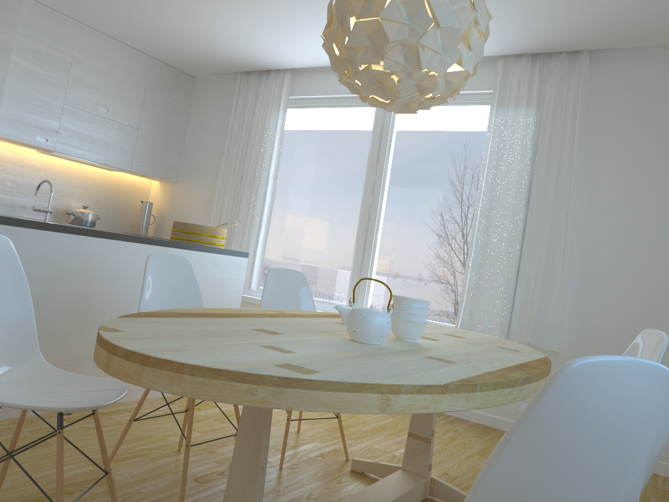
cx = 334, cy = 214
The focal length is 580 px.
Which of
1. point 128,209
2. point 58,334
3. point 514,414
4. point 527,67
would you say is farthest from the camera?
point 128,209

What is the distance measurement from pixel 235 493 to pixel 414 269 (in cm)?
325

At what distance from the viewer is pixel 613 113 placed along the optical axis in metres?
3.98

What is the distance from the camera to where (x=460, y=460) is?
3.20 meters

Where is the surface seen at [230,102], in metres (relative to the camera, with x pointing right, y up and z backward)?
(-1.06, 1.14, -5.90)

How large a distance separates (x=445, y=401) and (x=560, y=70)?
342cm

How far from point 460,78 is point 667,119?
93.6 inches

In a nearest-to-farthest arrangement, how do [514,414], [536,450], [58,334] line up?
[536,450] → [58,334] → [514,414]

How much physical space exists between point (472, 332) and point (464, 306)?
1.26 meters

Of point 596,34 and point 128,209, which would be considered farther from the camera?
point 128,209

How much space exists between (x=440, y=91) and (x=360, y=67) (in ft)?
1.05

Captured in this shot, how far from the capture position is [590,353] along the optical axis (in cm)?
382

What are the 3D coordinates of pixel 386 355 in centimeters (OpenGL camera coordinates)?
(15, -41, -169)

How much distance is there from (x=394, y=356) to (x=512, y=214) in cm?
270

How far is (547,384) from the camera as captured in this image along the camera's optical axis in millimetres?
771

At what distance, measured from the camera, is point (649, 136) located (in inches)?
151

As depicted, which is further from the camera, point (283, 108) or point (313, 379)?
point (283, 108)

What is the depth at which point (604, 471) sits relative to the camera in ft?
2.75

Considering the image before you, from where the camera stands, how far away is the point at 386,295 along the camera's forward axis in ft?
15.6

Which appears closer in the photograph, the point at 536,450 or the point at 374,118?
the point at 536,450

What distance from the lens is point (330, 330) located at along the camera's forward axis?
6.88 feet

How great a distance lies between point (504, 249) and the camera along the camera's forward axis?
4119mm

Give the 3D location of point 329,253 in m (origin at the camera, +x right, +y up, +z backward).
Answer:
(-0.04, -0.35, -5.11)
